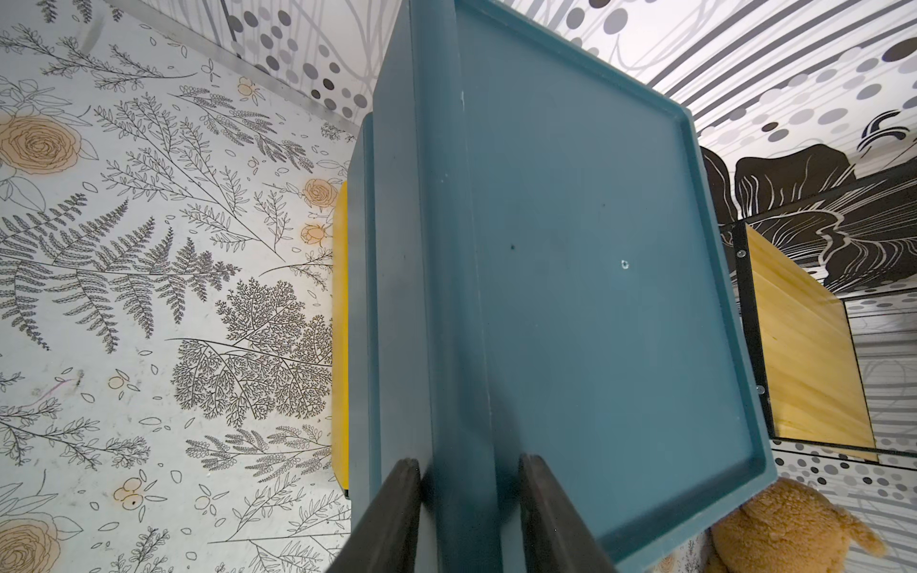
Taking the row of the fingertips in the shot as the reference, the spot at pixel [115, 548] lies below it.
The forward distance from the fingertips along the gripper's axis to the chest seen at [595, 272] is 0.06 meters.
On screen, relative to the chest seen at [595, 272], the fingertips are lower.
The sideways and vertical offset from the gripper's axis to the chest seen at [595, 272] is 0.06 meters right and 0.03 meters up.
